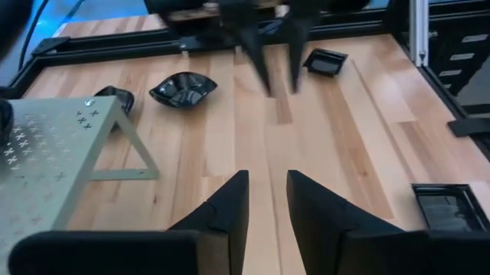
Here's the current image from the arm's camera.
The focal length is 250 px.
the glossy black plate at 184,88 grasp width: 79 mm.
